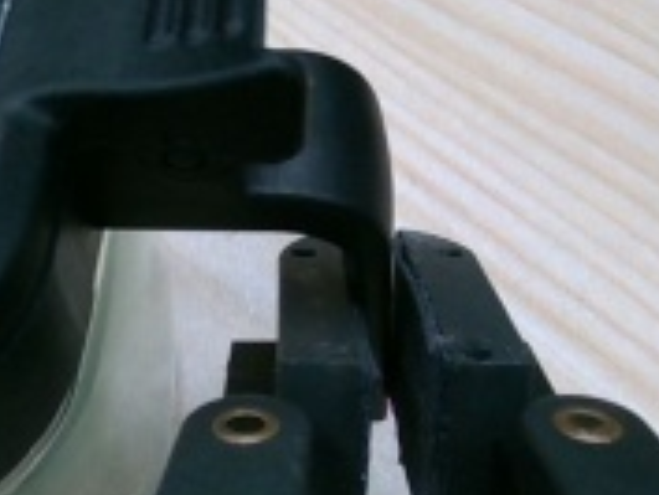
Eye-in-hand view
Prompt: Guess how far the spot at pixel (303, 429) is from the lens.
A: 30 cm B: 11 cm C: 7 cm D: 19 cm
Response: C

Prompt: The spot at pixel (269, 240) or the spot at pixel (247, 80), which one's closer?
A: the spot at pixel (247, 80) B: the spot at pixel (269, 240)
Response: A

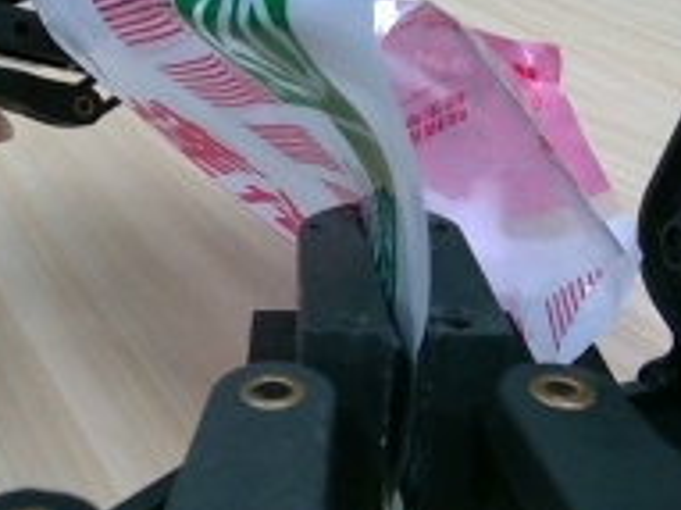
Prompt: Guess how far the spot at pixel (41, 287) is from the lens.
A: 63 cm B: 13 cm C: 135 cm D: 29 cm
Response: D

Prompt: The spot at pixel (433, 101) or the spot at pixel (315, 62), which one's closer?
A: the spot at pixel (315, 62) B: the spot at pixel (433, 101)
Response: A

